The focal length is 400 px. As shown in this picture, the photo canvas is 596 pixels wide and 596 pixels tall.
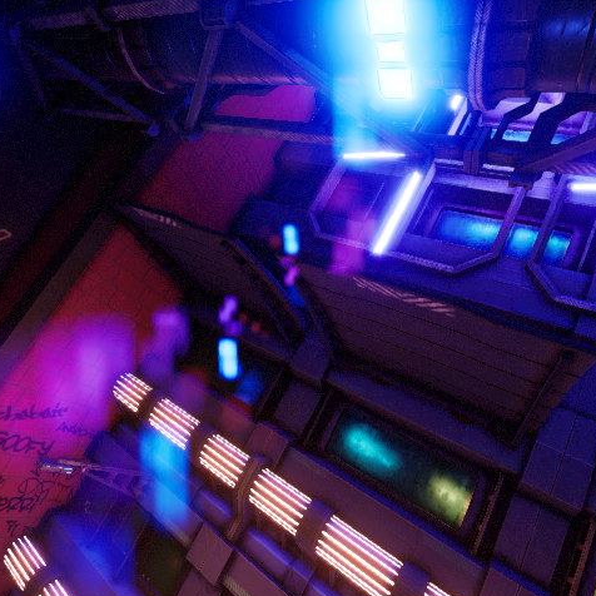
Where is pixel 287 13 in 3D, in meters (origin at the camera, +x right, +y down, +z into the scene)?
(-0.14, -3.15, 4.38)

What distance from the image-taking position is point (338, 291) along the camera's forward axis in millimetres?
6403

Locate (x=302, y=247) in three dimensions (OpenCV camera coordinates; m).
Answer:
(0.07, -1.45, 11.46)

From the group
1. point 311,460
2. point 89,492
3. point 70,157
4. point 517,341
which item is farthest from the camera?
point 89,492

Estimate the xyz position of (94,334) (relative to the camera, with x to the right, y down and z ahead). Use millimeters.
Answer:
(-5147, 927, 9679)

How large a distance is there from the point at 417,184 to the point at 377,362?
4815 millimetres

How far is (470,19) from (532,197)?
761 centimetres

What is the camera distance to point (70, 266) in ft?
27.7

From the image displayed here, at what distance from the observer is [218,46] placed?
4691 mm

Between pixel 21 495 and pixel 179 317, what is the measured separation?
19.4ft

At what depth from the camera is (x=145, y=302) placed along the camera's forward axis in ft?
35.2

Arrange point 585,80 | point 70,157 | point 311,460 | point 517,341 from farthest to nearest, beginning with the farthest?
point 70,157 > point 311,460 > point 517,341 > point 585,80

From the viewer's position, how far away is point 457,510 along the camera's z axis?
826cm

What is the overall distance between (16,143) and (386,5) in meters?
9.70

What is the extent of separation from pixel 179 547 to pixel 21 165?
32.4 feet

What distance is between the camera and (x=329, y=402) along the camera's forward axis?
9.72 metres

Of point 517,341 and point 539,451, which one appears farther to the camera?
point 539,451

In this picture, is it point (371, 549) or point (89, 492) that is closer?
point (371, 549)

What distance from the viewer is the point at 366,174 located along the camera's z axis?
12.0m

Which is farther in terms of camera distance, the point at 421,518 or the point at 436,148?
the point at 421,518

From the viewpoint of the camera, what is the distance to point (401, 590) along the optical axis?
6854mm

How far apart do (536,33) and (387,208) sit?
7.30 meters

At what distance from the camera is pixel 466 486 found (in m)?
8.39
